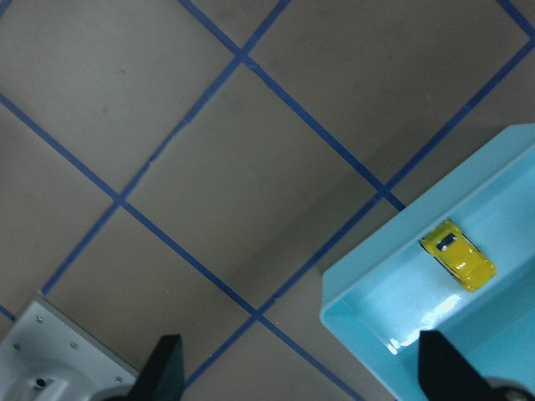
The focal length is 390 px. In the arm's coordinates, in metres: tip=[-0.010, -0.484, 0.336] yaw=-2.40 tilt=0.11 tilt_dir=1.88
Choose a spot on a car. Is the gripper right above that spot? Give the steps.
Car: at (471, 267)
Spot straight below the gripper: (291, 195)
Offset right in the image ≈ 0.215 m
Offset up in the image ≈ -0.083 m
Image right, in the arm's axes = (cos(yaw), sin(yaw)) = (cos(-2.40), sin(-2.40)) = (-0.737, -0.675)
Image up, in the arm's axes = (-sin(yaw), cos(yaw)) = (0.675, -0.737)
Move = offset right * image right + offset up * image up = 0.215 * (-0.737, -0.675) + (-0.083) * (0.675, -0.737) = (-0.214, -0.084) m
New position = tip + move = (-0.010, -0.484) + (-0.214, -0.084) = (-0.224, -0.568) m
Length of the move = sqrt((-0.214)^2 + (-0.084)^2) = 0.230 m
Lined up (within 0.02 m)? 0.230 >= 0.02, so no
